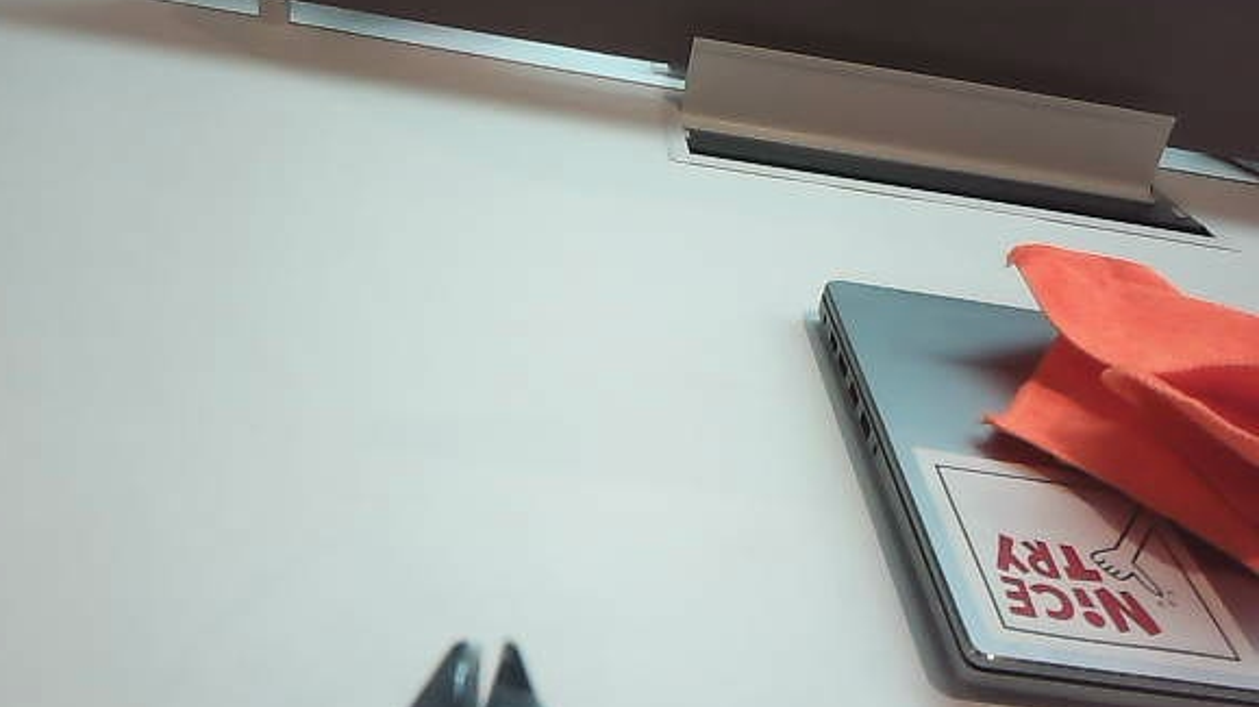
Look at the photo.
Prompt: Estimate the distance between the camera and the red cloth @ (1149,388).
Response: 13.7 inches

